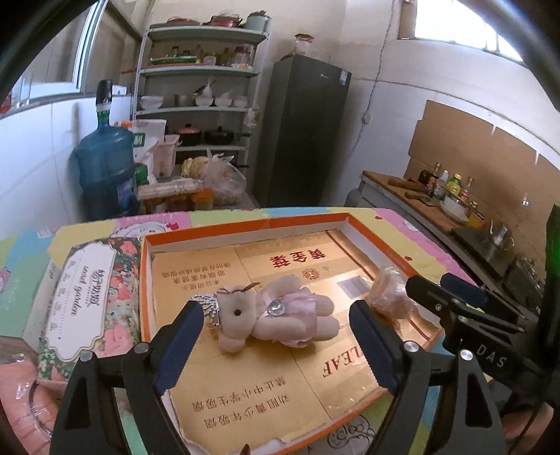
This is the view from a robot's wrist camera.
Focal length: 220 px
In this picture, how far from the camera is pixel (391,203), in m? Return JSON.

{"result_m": 0.928}

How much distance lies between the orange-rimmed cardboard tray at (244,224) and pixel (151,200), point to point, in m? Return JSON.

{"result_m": 0.680}

